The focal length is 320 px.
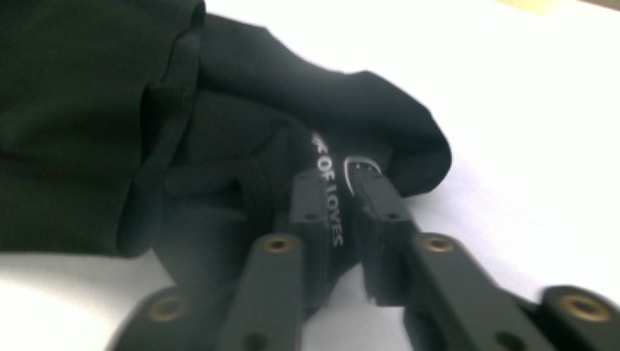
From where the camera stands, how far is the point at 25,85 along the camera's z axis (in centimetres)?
11.9

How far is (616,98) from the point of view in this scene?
191mm

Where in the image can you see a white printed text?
(331, 198)

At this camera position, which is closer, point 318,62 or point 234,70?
point 234,70

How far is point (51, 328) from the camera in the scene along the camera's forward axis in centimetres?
12.2

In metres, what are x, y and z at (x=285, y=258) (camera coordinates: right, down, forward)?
(-0.005, 0.017, 0.064)

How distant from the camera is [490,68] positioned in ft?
0.69

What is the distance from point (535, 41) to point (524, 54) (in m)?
0.02

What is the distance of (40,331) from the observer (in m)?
0.12

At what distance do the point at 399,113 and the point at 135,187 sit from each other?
0.10 meters

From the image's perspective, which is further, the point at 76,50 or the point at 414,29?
the point at 414,29

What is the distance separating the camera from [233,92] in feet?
0.42

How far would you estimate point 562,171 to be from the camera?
0.527 feet

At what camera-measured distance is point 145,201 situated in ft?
0.36

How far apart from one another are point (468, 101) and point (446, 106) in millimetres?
15

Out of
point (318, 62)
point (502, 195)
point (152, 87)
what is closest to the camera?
point (152, 87)

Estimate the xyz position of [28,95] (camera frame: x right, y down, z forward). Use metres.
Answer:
(-0.105, -0.030, 0.118)

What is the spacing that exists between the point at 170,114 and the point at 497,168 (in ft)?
0.51
